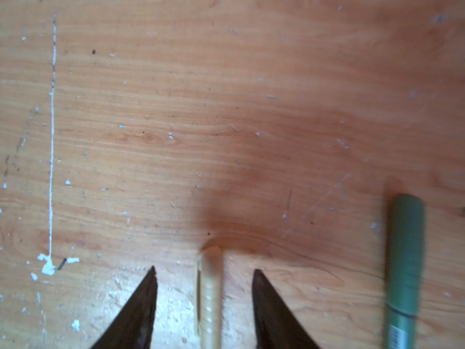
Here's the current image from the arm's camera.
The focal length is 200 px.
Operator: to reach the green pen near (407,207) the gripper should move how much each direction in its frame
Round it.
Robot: 11 cm to the right; 2 cm up; 2 cm forward.
